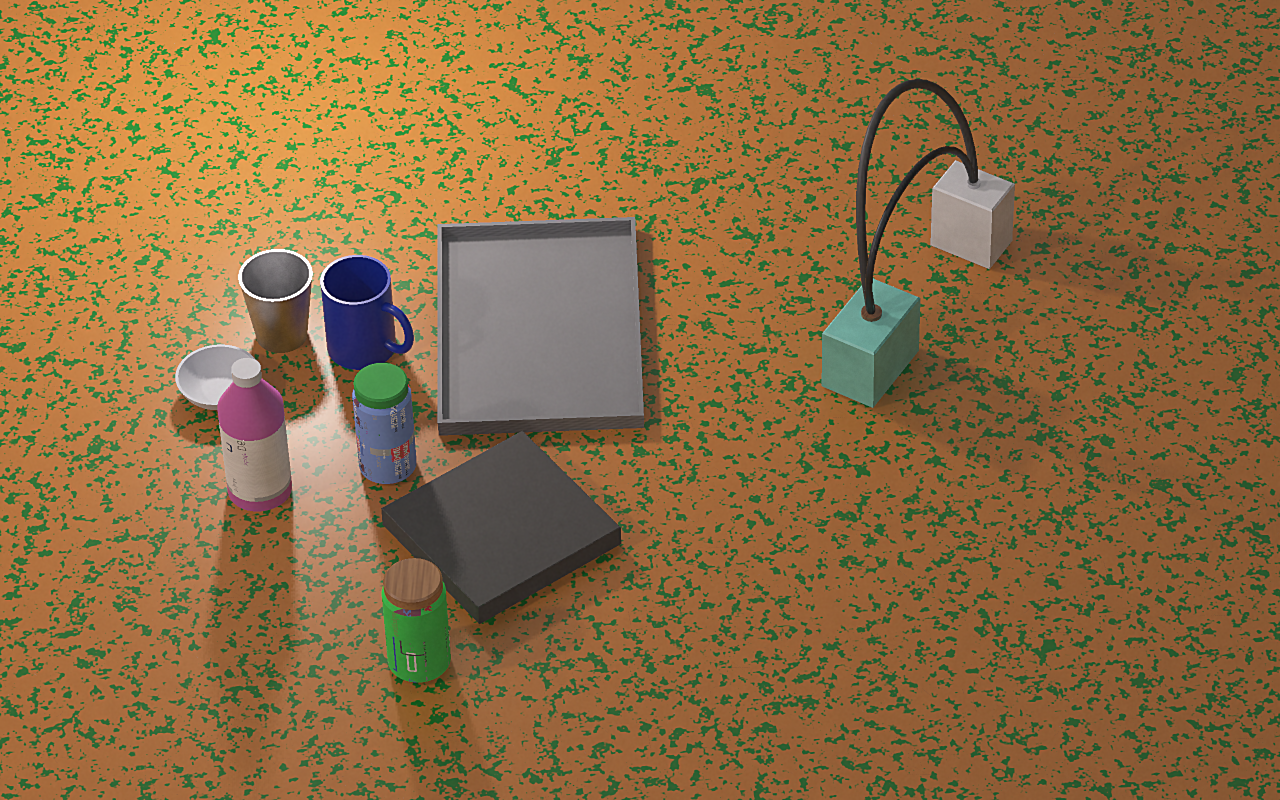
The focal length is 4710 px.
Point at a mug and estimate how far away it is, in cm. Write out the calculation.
Location: (361, 313)
Opposite edges: (345, 256), (376, 362)
Span in pixels = √((376 − 345)² + (362 − 256)²) = 110 px
Actual span ≈ 11.8 cm
Depth = focal length × actual span ÷ span in pixels = 4710 × 11.8 ÷ 110 = 505.3 cm
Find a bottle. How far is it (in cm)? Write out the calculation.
Location: (254, 440)
Opposite edges: (221, 438), (285, 431)
Span in pixels = √((285 − 221)² + (438 − 431)²) = 64 px
Actual span ≈ 6.6 cm
Depth = focal length × actual span ÷ span in pixels = 4710 × 6.6 ÷ 64 = 485.7 cm
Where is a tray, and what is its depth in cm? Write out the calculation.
Location: (538, 326)
Opposite edges: (437, 329), (639, 322)
Span in pixels = √((639 − 437)² + (329 − 322)²) = 202 px
Actual span ≈ 21.8 cm
Depth = focal length × actual span ÷ span in pixels = 4710 × 21.8 ÷ 202 = 508.3 cm
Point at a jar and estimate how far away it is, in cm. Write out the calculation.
Location: (384, 423)
Opposite edges: (355, 426), (412, 420)
Span in pixels = √((412 − 355)² + (426 − 420)²) = 57 px
Actual span ≈ 6.0 cm
Depth = focal length × actual span ÷ span in pixels = 4710 × 6.0 ÷ 57 = 495.8 cm
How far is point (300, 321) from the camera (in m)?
5.046
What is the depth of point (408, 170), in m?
5.267
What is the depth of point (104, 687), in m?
4.751
